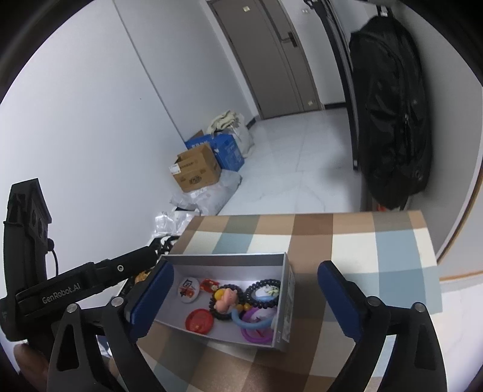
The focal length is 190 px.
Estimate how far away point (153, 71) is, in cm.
94.0
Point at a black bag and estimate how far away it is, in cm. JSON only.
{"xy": [393, 112], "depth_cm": 22.3}
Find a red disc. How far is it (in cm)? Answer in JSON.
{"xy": [198, 321], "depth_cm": 20.7}
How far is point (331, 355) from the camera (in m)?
0.13
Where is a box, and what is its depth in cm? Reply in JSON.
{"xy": [196, 169], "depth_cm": 107.8}
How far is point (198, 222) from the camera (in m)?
0.38
